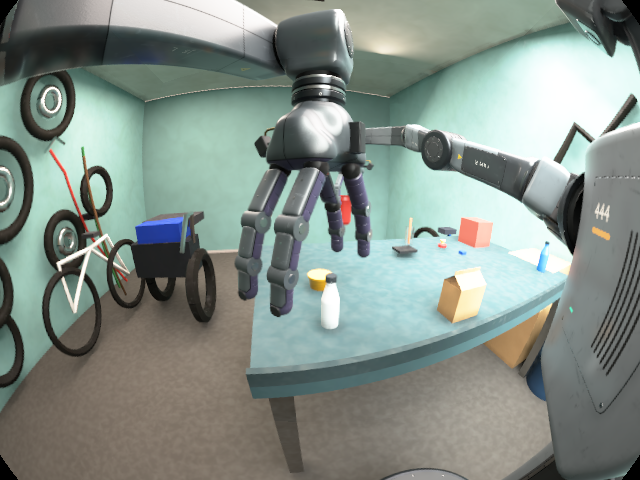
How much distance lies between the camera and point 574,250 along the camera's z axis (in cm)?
17.8

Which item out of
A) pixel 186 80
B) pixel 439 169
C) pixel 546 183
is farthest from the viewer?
pixel 186 80

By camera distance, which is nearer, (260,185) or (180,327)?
(260,185)

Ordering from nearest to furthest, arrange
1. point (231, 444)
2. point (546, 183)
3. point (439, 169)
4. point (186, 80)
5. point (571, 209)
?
point (571, 209), point (546, 183), point (439, 169), point (231, 444), point (186, 80)

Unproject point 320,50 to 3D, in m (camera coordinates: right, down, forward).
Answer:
(0.001, -0.188, 0.177)

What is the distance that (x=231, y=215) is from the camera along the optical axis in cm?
396.2

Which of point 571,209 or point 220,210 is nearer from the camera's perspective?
point 571,209

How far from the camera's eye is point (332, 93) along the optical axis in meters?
0.198

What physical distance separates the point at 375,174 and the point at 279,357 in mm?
4221

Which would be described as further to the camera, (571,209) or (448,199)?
(448,199)

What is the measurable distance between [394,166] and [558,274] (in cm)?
347.5

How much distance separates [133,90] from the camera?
91.28 inches

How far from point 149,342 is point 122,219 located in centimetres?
232.5

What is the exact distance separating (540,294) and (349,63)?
3.788ft

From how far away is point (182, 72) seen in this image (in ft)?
7.529

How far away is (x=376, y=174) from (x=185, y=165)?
11.767ft

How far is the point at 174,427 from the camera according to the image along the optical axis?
86.2cm

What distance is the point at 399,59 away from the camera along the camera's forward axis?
7.443ft

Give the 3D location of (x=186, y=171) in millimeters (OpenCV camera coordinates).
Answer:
(-2391, -1227, 3567)

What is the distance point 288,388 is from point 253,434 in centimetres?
91.9

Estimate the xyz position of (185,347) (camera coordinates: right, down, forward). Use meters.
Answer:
(-1.133, 0.905, 1.585)

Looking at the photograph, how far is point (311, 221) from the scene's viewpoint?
4.297 meters

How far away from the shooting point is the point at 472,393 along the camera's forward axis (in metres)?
1.111
